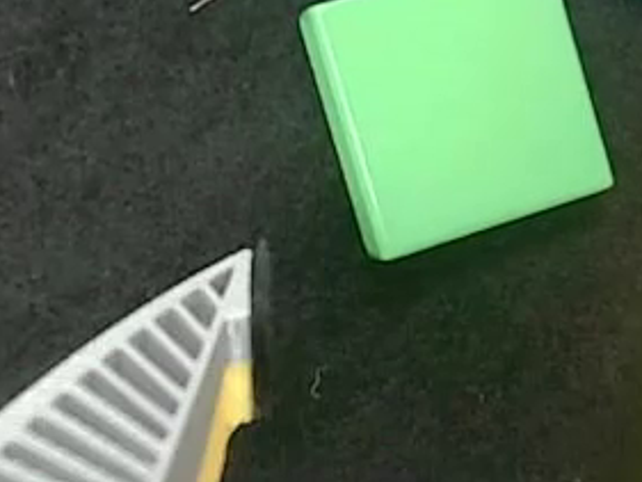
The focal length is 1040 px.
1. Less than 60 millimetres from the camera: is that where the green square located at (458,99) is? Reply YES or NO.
NO
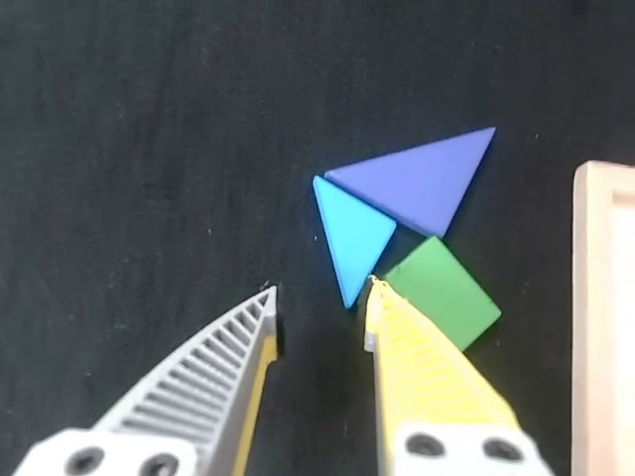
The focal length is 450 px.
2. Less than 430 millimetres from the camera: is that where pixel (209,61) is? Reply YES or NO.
YES
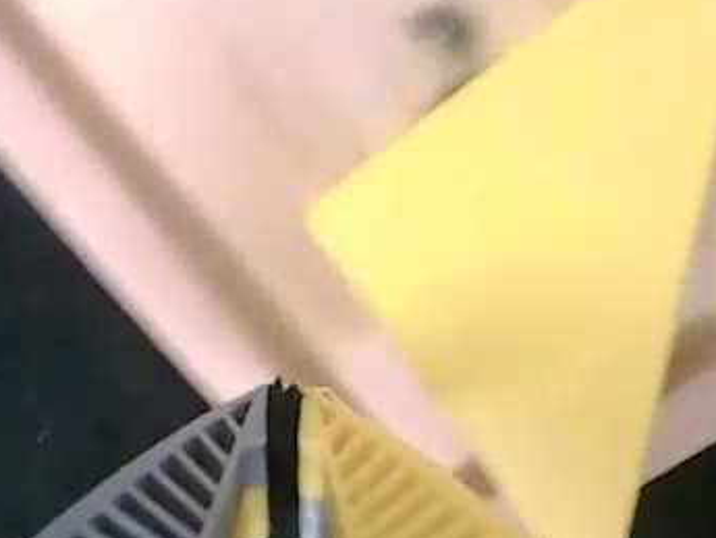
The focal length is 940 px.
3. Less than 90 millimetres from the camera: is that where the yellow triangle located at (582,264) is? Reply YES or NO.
NO
